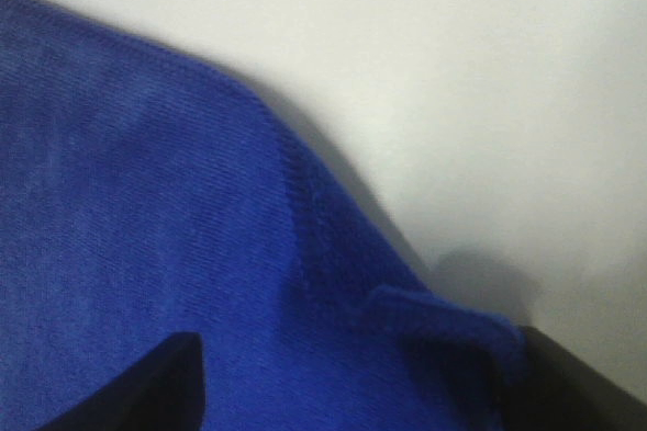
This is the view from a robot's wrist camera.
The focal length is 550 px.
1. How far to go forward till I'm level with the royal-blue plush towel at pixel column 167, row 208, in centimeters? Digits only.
3.2
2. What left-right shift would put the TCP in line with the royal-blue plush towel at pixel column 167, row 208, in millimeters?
46 left
